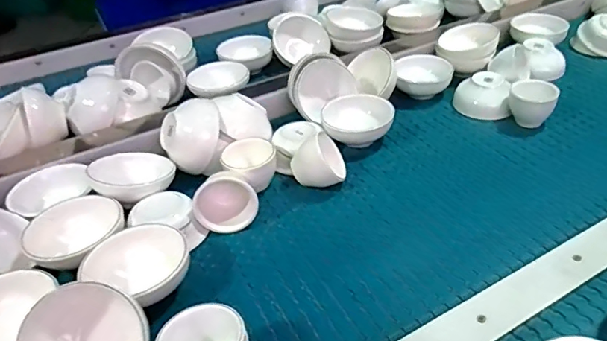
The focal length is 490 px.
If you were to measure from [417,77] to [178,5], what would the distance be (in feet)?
3.067

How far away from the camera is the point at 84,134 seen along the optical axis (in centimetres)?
84.1

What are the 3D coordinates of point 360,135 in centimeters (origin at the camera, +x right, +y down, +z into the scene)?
(9.5, -5.5, 78.3)

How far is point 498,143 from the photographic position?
0.761 m

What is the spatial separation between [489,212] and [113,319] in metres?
0.476

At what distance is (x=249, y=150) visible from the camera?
737mm

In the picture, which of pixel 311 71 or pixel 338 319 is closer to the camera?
pixel 338 319

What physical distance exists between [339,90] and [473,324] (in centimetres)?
49.2

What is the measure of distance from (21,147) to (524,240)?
29.62 inches

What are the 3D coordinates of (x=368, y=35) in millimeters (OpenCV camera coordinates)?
(139, -280, 1016)

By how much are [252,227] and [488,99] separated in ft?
1.518

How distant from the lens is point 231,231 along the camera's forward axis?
2.207 feet

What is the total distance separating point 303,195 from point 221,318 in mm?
268

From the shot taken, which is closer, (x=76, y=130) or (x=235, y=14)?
(x=76, y=130)

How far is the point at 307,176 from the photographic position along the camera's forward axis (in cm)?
70.6

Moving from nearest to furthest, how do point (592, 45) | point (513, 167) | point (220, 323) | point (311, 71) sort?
point (220, 323)
point (513, 167)
point (311, 71)
point (592, 45)

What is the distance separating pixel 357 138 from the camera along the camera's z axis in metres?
0.785

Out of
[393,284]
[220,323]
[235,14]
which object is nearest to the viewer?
[220,323]

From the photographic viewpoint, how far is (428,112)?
85.9cm

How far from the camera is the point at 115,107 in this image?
2.810 feet

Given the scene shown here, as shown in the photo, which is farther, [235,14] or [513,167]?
[235,14]

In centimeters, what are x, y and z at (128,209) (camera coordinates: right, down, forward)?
(-23.2, 5.4, 69.7)

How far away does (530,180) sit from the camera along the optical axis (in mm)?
678
